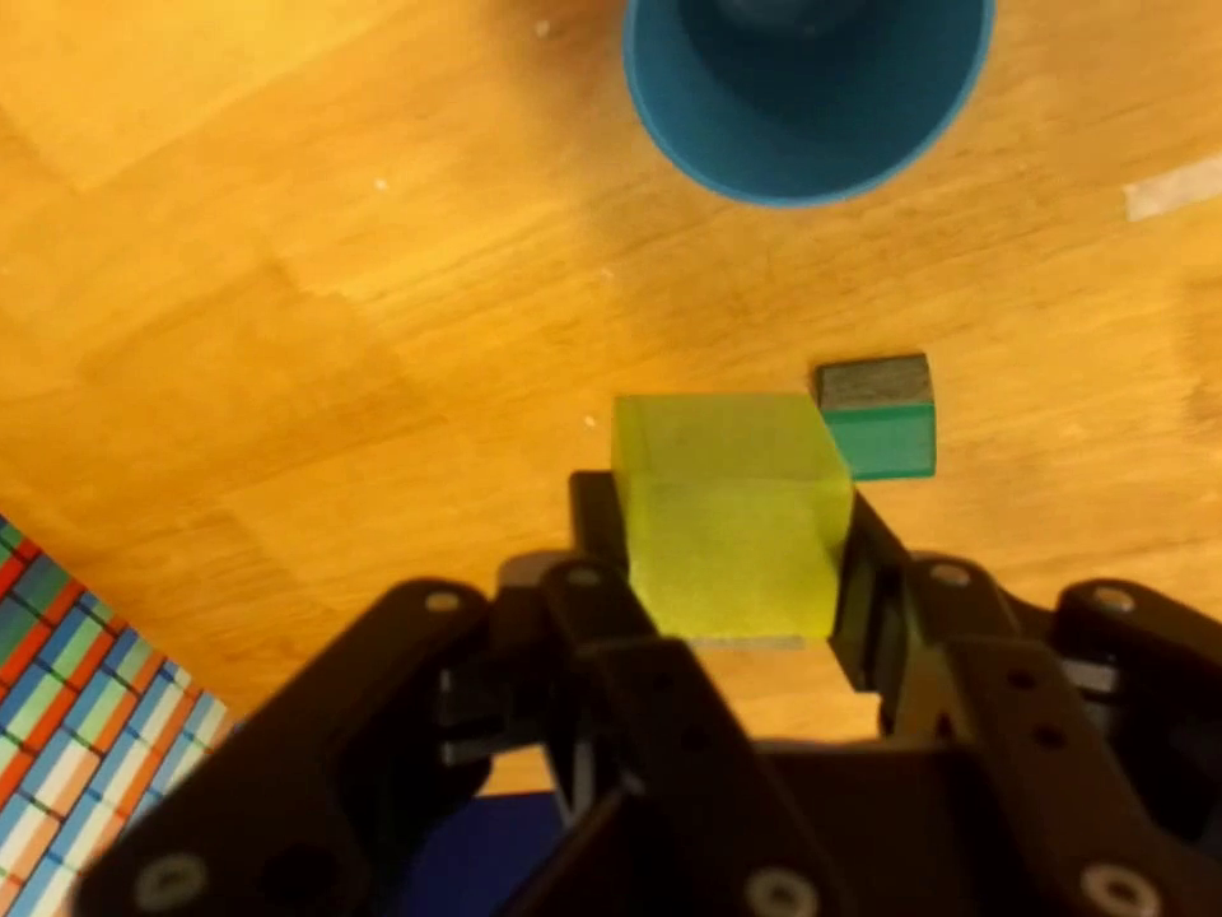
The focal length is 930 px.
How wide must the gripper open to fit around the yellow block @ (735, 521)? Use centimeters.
3.5 cm
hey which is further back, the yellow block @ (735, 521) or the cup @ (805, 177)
the cup
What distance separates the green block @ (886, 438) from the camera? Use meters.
0.333 m
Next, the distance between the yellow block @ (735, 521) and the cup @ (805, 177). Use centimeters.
11.7 cm
